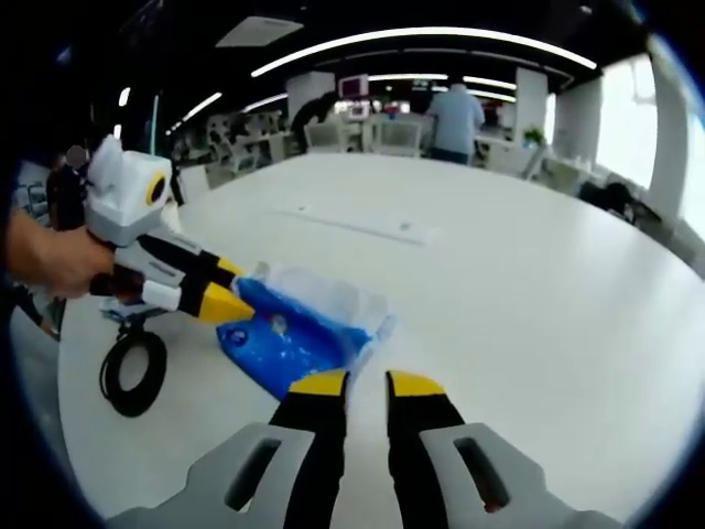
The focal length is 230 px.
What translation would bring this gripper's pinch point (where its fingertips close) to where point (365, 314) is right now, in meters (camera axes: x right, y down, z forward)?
(-0.009, -0.025, 0.022)

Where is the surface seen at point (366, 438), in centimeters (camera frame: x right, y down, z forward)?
(0.3, 10.9, 12.0)

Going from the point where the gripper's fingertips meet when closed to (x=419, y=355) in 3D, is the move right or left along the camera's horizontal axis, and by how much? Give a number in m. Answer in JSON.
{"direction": "right", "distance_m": 0.033}

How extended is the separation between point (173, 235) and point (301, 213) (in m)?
0.251

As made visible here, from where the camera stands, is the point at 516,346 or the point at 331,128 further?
the point at 331,128

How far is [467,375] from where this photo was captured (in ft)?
0.494

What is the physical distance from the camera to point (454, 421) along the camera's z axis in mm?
64

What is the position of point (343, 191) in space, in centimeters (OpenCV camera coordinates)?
(-4.1, -16.7, 48.9)

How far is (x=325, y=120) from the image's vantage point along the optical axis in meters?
2.262

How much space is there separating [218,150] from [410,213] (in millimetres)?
5502

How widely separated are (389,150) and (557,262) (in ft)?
8.077

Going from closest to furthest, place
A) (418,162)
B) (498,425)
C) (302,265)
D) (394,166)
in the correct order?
(498,425)
(302,265)
(394,166)
(418,162)

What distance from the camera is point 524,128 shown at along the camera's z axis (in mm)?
3486

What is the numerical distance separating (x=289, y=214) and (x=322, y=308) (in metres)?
0.292

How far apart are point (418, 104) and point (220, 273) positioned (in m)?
3.281

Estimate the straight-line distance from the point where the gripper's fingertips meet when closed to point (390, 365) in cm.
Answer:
4.3

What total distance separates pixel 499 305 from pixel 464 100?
2.445 meters

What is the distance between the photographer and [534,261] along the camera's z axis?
256 millimetres

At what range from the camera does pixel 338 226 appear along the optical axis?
1.153ft

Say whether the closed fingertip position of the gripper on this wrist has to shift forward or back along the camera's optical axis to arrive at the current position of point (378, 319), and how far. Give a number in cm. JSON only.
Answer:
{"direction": "forward", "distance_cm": 1.9}

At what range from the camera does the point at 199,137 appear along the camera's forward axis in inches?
159.77

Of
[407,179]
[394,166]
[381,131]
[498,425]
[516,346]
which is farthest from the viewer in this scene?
[381,131]

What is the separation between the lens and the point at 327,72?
402.3 cm

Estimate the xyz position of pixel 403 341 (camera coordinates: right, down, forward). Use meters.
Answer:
(0.034, 0.060, 0.182)

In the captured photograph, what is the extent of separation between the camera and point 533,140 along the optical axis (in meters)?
2.121

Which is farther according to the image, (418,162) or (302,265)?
(418,162)

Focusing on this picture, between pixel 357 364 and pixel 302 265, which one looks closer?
pixel 357 364
